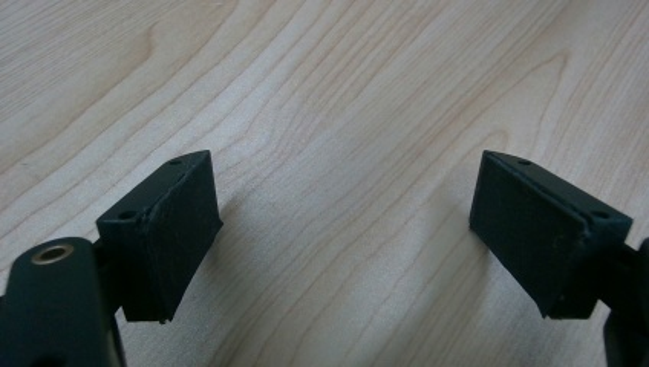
Guess how far the spot at pixel (231, 112) is from the lens. Report lengths in millimeters. Digits only.
Answer:
123
For the log: distance between the spot at pixel (265, 341) and the spot at pixel (342, 318)? Report lengths in millimeters. Digits only.
Answer:
23
distance camera the spot at pixel (167, 334)
Report lengths in millimeters. Digits only.
Answer:
94
For this image, is the spot at pixel (13, 162) less than 200 mm away from the camera? True or false?
Answer:
true
